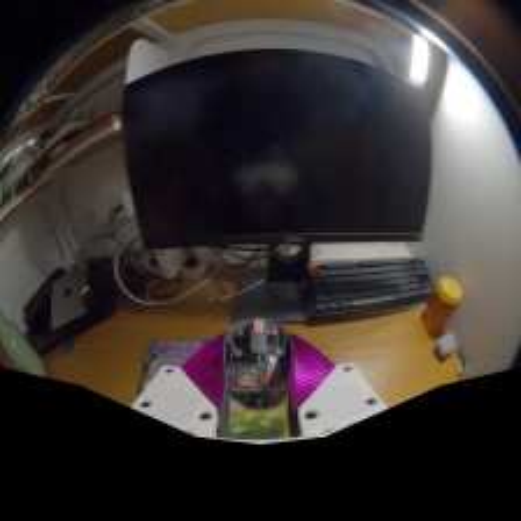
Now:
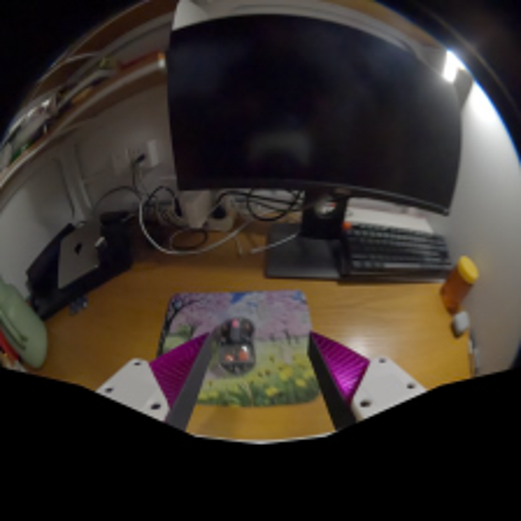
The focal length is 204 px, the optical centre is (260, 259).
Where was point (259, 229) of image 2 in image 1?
[229, 275]
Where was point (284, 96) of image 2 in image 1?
[226, 150]
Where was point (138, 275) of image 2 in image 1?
[120, 322]
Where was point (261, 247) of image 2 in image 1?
[231, 294]
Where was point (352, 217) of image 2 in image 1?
[319, 256]
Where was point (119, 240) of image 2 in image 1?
[103, 288]
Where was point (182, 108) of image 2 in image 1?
[138, 170]
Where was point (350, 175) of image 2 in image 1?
[301, 221]
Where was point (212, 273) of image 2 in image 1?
[185, 321]
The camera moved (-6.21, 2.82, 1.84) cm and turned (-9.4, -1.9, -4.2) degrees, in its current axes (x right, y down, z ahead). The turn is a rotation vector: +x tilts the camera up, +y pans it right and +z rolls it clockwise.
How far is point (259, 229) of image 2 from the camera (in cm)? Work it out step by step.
Same point in image 1: (229, 275)
Lens distortion: small
With the camera's turn undone = (229, 275) rotated by (9.4, 1.9, 4.2) degrees = (236, 239)
Disparity in x = 236 - 259 = -23 px
Pixels from centre = 236 - 260 = -24 px
Depth = (focal length * move right - pixels from centre * move ahead) / disparity = (204 * (-6.21) - (-24) * 1.84) / (-23) = (-1266.84 - (-44.16)) / (-23) = -1222.68 / (-23) = 53.2 cm
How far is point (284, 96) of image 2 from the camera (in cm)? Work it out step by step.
Same point in image 1: (226, 150)
Lens distortion: too large to triangulate
Estimated depth ~ 21.6 cm
